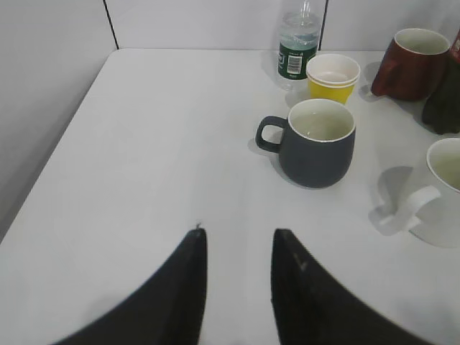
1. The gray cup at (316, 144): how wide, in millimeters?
Approximately 104 mm.
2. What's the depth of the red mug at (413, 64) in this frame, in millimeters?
It's 513 mm away.
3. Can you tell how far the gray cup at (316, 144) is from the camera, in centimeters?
Approximately 38.2 cm.
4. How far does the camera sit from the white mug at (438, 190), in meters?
Somewhere near 0.349 m.
